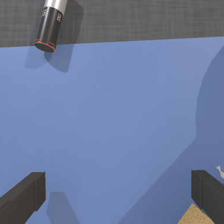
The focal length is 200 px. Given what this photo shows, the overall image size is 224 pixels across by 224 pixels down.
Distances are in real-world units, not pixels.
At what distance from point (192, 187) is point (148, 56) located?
0.096 m

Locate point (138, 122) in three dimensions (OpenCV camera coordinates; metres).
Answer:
(0.019, 0.008, 0.142)

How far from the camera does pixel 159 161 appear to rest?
138 millimetres

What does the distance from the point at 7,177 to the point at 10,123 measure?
0.124 ft

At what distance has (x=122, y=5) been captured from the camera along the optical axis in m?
0.156

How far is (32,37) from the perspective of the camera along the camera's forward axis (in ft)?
0.507

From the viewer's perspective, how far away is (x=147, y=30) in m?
0.153

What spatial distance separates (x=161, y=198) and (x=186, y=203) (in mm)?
18

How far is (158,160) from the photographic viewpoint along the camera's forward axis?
13.8cm

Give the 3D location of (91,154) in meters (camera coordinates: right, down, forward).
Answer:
(-0.015, 0.030, 0.140)

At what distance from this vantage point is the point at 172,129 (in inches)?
5.55

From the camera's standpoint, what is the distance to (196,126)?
141mm

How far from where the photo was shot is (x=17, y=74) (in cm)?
15.0

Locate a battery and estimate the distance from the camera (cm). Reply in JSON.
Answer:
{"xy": [50, 25], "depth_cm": 13.9}

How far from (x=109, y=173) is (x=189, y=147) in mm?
60
